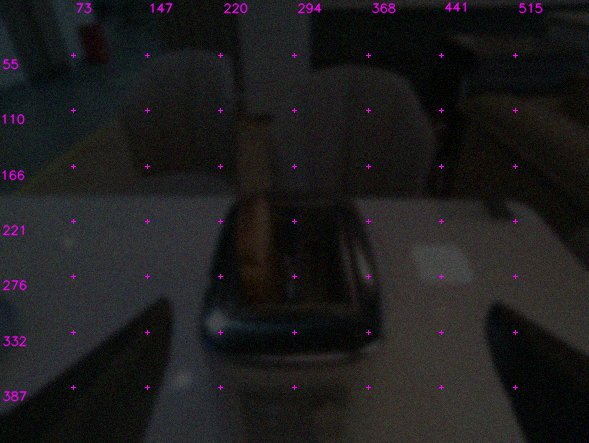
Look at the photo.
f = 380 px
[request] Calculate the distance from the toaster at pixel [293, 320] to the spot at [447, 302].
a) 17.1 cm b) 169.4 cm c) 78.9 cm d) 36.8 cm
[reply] d) 36.8 cm
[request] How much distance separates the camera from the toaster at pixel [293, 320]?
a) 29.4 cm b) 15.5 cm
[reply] a) 29.4 cm
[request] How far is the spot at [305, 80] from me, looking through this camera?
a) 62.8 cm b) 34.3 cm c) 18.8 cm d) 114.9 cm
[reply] d) 114.9 cm
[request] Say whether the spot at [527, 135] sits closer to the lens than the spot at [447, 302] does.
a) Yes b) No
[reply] b) No
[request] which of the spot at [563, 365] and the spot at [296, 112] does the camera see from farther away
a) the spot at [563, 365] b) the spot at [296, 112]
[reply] b) the spot at [296, 112]
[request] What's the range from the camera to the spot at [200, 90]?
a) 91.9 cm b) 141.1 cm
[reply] b) 141.1 cm
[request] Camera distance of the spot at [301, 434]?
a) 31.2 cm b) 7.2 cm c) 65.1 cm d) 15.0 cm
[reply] a) 31.2 cm
